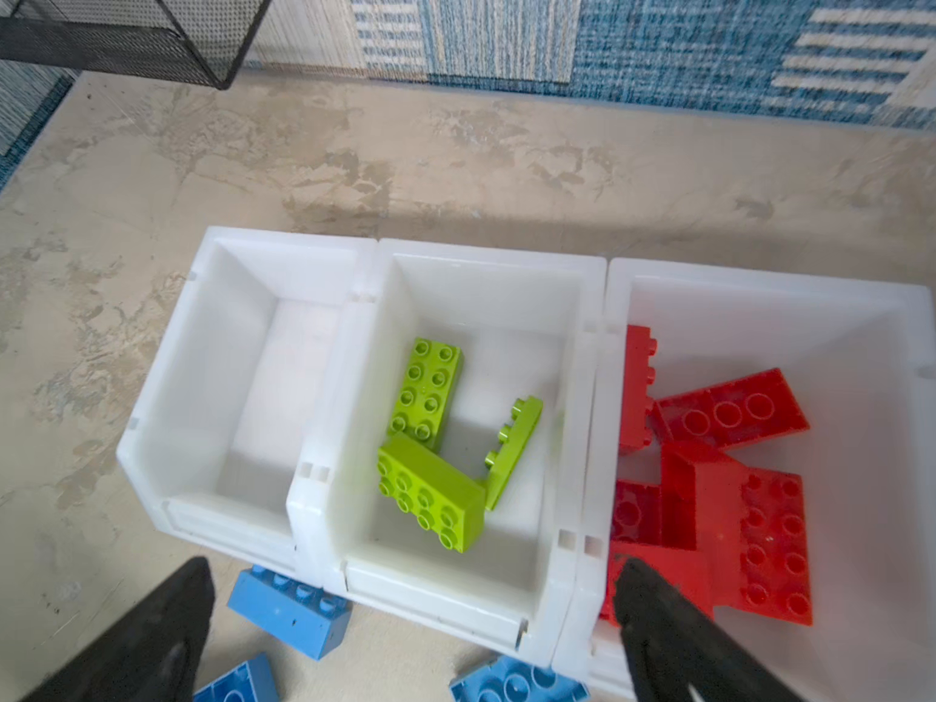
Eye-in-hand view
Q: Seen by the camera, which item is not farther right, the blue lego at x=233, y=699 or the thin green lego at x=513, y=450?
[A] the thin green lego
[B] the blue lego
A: [B]
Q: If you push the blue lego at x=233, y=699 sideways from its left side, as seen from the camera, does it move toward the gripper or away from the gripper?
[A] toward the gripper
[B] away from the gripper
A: [A]
